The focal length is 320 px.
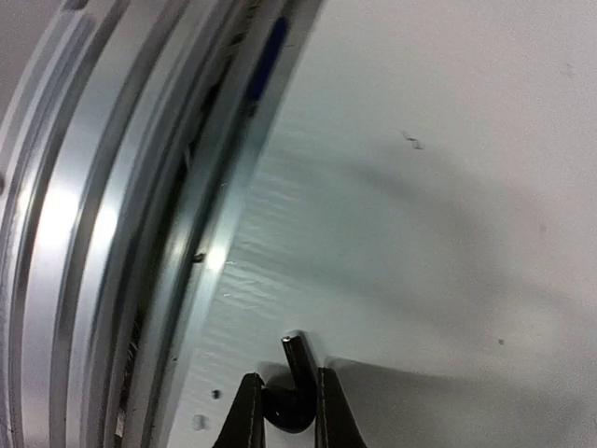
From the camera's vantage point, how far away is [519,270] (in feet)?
0.303

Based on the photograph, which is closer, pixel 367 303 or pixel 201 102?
pixel 367 303

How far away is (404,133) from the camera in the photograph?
0.325 ft

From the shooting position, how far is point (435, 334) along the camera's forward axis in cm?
9.4

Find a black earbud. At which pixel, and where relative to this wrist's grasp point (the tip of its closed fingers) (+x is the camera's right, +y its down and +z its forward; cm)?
(293, 387), offset (0.1, 0.2, 0.4)

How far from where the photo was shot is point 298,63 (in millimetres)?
104

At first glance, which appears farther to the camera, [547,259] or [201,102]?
[201,102]

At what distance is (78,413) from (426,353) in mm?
138

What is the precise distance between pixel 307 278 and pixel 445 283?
0.148 feet

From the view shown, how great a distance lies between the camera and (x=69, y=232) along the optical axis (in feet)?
0.316

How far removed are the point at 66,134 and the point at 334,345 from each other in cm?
12.4

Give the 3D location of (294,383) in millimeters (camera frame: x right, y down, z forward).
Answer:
(1, 52, 97)

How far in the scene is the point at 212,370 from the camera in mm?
100

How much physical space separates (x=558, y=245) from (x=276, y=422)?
118 millimetres

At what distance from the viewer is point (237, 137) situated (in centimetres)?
12.2

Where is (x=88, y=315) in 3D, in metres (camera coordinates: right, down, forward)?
(-0.072, 0.032, 0.095)

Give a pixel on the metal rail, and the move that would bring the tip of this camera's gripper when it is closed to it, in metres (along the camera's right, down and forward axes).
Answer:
(103, 233), offset (-0.063, -0.049, 0.002)

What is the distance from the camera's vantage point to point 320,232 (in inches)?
3.92
